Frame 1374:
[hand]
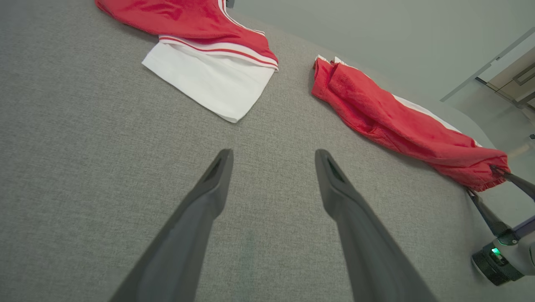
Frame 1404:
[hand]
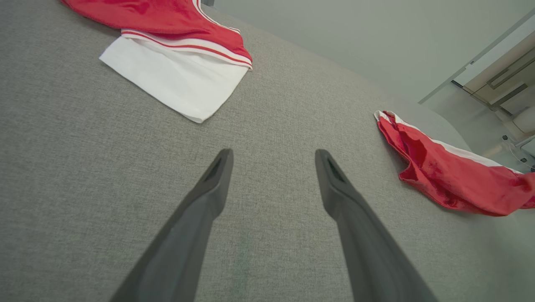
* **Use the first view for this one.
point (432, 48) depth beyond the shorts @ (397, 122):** 41.1 cm
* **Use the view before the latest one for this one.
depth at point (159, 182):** 16.2 cm
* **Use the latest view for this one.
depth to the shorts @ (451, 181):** 26.8 cm
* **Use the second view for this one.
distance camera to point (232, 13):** 63.9 cm
